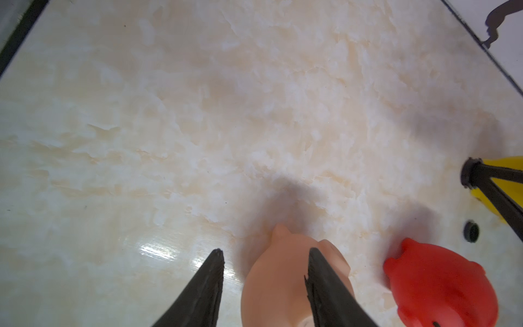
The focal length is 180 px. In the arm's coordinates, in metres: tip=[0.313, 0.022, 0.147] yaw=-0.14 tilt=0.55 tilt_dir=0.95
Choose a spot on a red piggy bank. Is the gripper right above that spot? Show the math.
Red piggy bank: at (444, 294)
Going straight down, the gripper lands at: (233, 202)
Offset right in the image ≈ 0.249 m
Offset up in the image ≈ -0.107 m
Image right, in the arm's axes = (cos(yaw), sin(yaw)) = (cos(-0.14), sin(-0.14)) = (0.990, -0.140)
Image up, in the arm's axes = (-sin(yaw), cos(yaw)) = (0.140, 0.990)
Move = offset right × image right + offset up × image up = 0.249 × (0.990, -0.140) + (-0.107) × (0.140, 0.990) = (0.232, -0.141) m
Target = tip + move = (0.313, 0.022) + (0.232, -0.141) = (0.545, -0.119) m
Distance to move = √(0.232² + (-0.141)²) = 0.271 m
Lined up (within 0.02 m)? 0.271 ≥ 0.02, so no
